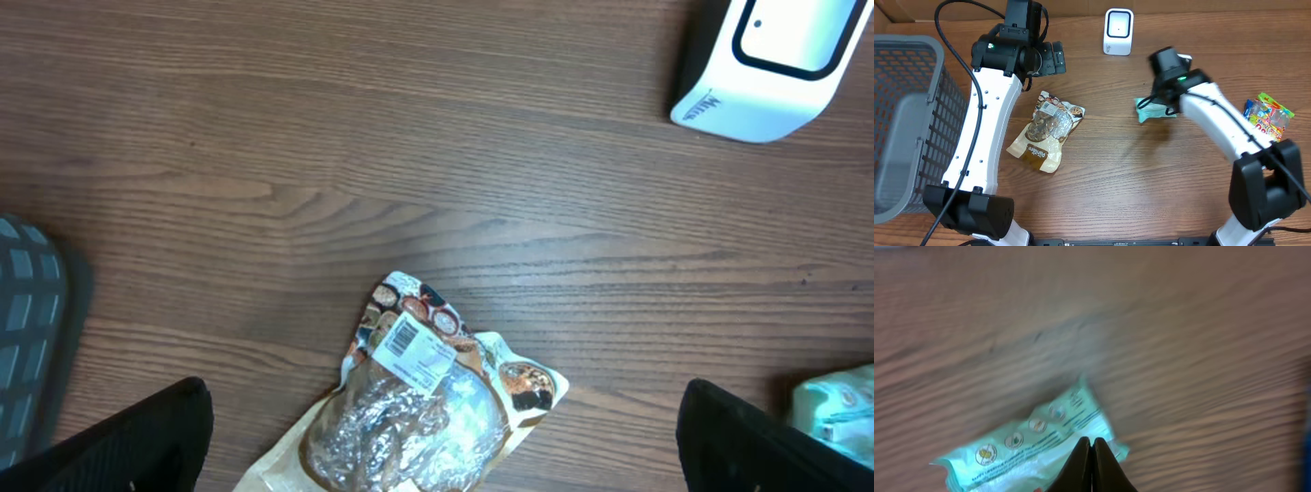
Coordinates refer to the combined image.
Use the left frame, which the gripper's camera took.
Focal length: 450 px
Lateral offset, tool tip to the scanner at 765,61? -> Right by 22.1 centimeters.
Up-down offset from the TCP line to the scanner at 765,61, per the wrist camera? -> Up by 5.4 centimeters.
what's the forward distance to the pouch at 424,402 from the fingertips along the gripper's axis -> Approximately 15.7 centimeters.
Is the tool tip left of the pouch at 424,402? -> No.
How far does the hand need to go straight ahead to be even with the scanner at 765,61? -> Approximately 25.2 centimeters.
